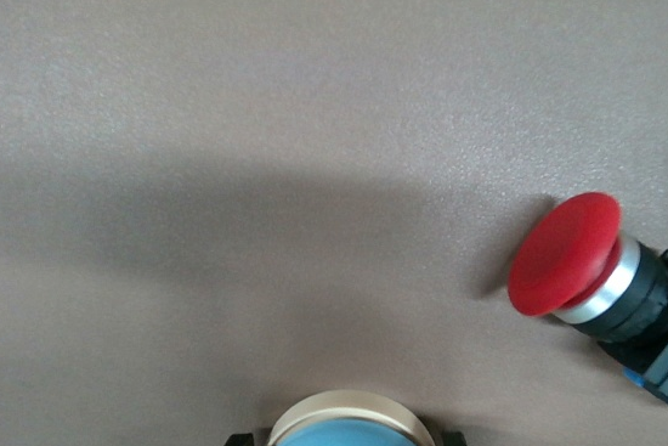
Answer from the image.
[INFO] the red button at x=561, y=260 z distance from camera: 11.8 centimetres
